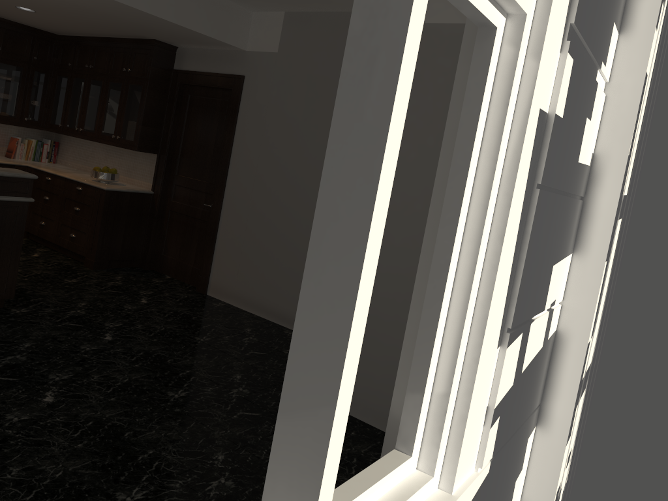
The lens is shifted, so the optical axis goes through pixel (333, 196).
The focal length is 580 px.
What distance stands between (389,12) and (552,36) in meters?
0.91

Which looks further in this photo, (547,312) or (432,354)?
(547,312)

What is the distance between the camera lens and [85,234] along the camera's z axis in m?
6.40

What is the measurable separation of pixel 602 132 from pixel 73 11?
493 centimetres

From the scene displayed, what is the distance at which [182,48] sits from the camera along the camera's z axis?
656 centimetres

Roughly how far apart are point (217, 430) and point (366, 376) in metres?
1.01

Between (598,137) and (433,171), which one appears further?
(433,171)

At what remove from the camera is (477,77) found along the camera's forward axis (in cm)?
184

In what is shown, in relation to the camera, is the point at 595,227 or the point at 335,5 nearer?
the point at 595,227

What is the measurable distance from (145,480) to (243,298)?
3123 mm

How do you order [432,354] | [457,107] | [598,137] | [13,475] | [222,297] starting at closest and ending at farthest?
1. [432,354]
2. [457,107]
3. [13,475]
4. [598,137]
5. [222,297]

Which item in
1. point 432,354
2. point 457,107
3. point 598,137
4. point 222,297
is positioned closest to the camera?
point 432,354

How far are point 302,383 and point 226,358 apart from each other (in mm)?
3257

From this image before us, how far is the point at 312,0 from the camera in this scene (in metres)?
5.12

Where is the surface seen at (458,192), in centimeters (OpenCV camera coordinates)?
(40, -1, 185)

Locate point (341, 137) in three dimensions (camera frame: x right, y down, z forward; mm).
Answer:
(17, -133, 1305)

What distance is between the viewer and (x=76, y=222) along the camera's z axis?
648cm

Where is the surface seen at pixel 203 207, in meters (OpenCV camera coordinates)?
(-1.43, 0.12, 6.34)

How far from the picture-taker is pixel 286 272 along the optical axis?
5.50m

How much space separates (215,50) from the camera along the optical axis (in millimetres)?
6243

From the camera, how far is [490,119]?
6.14 feet

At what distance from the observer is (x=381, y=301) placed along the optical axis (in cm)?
372

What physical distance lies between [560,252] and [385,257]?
132 cm
